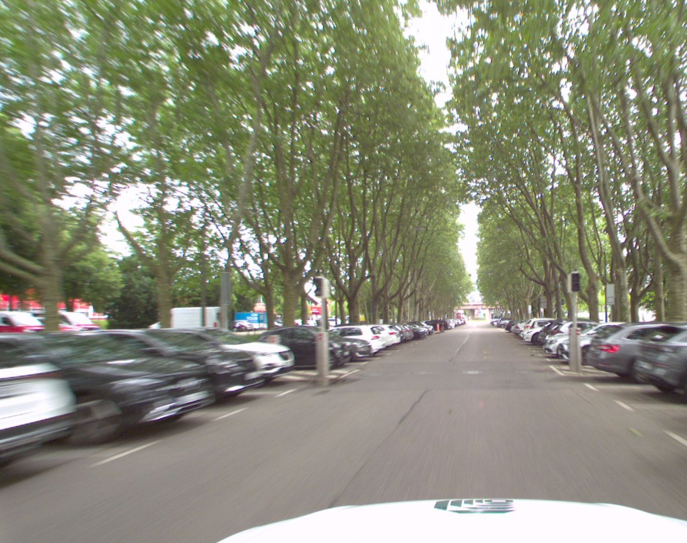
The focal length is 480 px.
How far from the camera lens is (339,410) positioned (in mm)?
8402

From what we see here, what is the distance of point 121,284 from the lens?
59.0 m

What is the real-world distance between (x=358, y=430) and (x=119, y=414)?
10.5ft

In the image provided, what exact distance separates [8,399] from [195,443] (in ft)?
6.59

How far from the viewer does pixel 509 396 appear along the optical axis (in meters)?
8.75

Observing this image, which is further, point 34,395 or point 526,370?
point 526,370

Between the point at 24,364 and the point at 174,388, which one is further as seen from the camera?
the point at 174,388

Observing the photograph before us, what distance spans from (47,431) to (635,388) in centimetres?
977

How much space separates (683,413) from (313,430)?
18.8 feet

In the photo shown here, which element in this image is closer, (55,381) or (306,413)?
(55,381)

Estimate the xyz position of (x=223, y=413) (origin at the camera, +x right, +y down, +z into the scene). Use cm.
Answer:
(-201, 252, 932)

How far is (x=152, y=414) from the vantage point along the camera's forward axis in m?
7.63

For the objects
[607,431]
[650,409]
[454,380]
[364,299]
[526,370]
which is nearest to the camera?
[607,431]

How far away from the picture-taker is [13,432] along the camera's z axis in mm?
5851

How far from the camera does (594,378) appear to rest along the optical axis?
10.8 meters

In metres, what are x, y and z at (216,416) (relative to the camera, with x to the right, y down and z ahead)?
(-2.02, 2.44, 8.82)

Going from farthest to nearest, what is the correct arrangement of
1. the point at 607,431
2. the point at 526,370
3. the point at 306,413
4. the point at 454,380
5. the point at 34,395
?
the point at 526,370, the point at 454,380, the point at 306,413, the point at 34,395, the point at 607,431

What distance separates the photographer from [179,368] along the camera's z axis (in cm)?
825

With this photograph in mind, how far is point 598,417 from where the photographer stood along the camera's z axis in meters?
6.47

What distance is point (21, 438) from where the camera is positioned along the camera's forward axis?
5.91 meters

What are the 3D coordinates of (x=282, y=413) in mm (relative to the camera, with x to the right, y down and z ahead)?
(-971, 2447, 8834)

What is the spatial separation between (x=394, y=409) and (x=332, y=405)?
147 centimetres

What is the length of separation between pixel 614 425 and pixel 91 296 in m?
55.8
